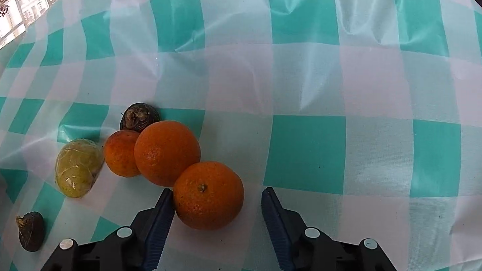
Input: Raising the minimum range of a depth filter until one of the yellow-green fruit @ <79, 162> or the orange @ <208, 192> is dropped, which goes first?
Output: the orange
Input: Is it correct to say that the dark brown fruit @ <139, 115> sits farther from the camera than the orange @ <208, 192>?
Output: yes
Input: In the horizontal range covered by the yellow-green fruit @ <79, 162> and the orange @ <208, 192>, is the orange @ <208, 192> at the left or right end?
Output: right
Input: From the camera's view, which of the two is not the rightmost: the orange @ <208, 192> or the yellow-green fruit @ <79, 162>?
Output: the yellow-green fruit
